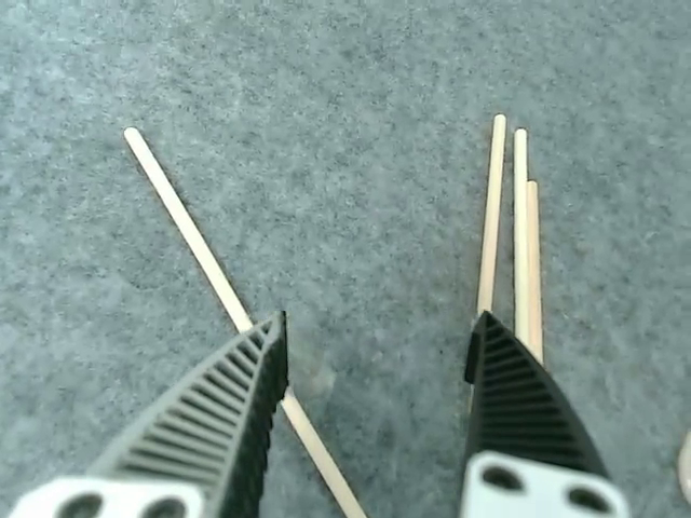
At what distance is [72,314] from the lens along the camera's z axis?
0.168 m

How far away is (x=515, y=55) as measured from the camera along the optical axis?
9.83 inches

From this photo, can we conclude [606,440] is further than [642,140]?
No

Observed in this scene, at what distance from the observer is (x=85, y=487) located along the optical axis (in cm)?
7.2

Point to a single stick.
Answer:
(194, 244)

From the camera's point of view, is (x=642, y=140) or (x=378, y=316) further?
(x=642, y=140)

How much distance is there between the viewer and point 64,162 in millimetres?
183

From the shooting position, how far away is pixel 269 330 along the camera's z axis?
11.9 cm

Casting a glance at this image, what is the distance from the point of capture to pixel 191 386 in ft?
0.319

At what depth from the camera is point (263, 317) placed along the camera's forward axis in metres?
0.181

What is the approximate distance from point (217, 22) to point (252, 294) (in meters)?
0.125

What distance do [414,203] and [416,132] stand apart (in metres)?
0.036

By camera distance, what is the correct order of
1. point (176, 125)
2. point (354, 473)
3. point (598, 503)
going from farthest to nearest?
point (176, 125)
point (354, 473)
point (598, 503)

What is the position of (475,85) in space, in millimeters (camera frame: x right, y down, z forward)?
(64, -84, 238)

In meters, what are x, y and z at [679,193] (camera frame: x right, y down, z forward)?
(0.170, -0.033, 0.247)

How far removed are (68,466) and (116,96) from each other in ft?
0.450

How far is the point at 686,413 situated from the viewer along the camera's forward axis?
210 mm

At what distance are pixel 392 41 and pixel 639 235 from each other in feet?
0.493
